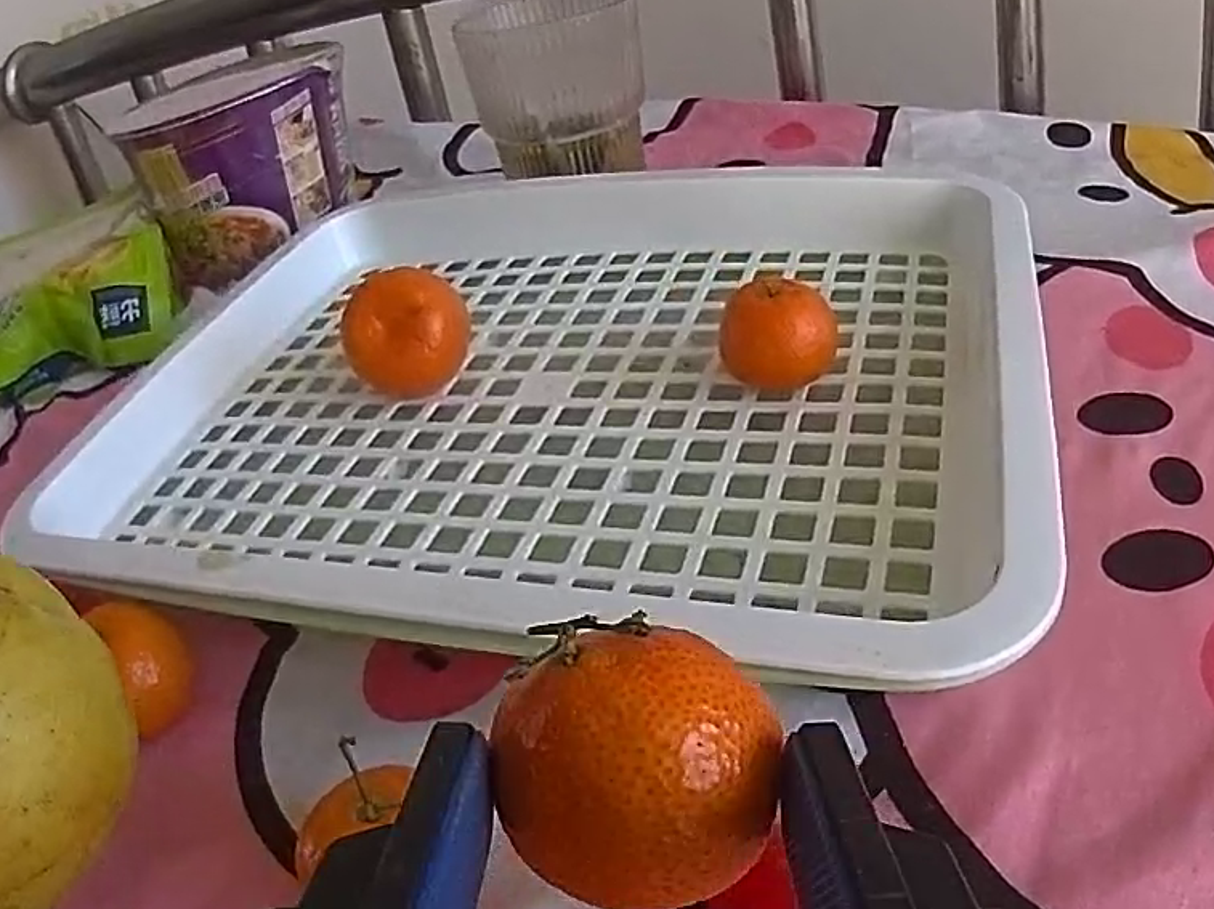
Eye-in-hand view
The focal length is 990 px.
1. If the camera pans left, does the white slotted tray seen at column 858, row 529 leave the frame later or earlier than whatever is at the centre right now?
Earlier.
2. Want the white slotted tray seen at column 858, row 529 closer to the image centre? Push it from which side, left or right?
Right.
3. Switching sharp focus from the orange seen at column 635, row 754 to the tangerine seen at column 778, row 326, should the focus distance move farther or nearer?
Farther.
